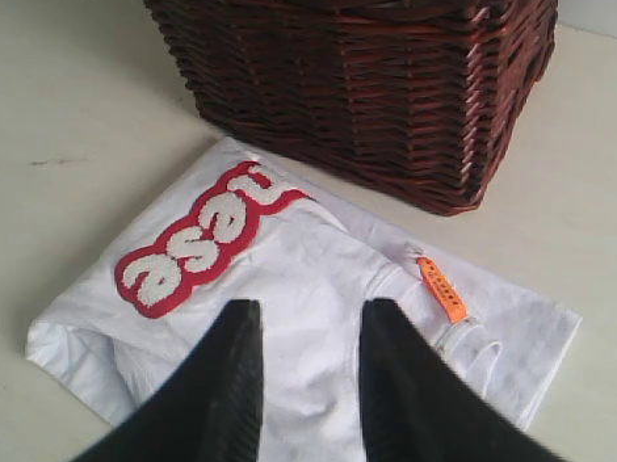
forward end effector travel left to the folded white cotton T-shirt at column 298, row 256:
35.2 centimetres
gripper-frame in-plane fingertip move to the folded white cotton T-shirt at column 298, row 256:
left by 0.3 centimetres and down by 17.0 centimetres
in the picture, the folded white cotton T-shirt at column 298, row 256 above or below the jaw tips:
above
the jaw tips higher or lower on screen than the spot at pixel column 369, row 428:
higher
